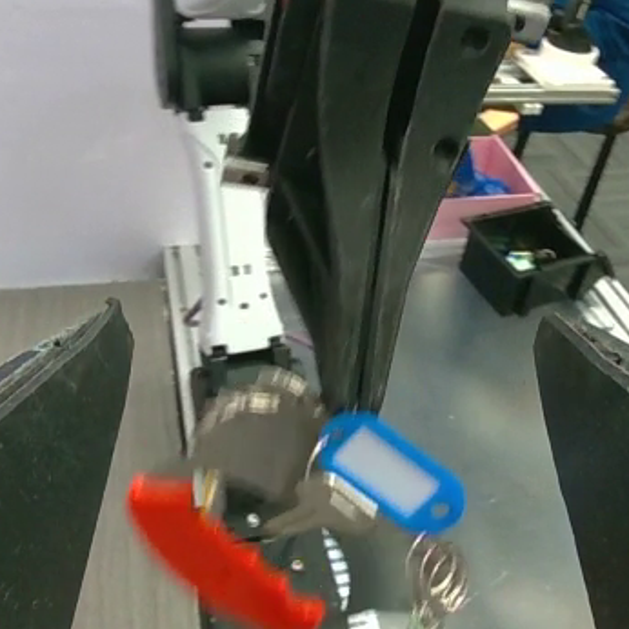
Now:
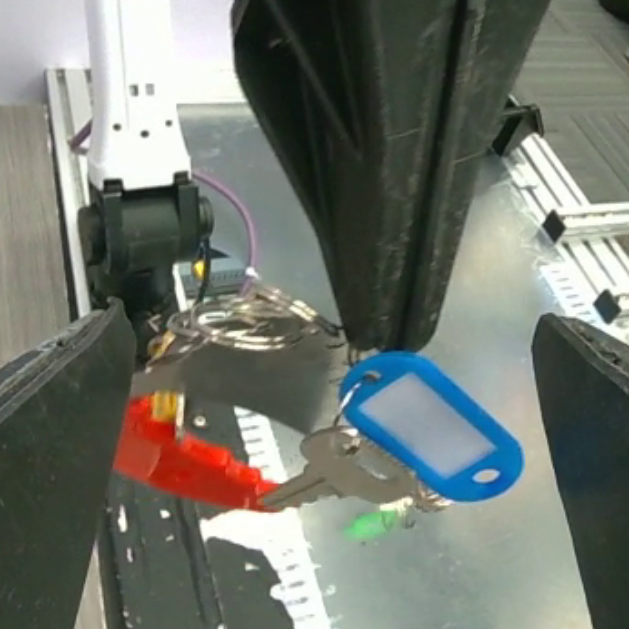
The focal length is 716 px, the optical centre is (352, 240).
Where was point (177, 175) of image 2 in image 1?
[271, 339]
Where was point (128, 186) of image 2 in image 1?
[231, 350]
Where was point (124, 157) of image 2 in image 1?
[228, 326]
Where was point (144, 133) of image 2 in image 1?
[244, 305]
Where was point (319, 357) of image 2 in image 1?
moved
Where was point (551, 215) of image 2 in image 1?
hidden
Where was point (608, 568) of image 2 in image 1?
on the gripper
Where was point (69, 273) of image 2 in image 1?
[182, 429]
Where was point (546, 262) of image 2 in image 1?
hidden
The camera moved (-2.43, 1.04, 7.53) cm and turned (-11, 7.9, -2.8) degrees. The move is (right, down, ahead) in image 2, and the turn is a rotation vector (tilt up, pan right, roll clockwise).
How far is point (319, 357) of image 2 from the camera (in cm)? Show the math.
Match in image 1: it moved, so can't triangulate
Depth by eye ≈ 14.8 cm
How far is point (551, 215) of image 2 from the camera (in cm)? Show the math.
Match in image 1: hidden, so can't triangulate
Depth by eye ≈ 80.1 cm
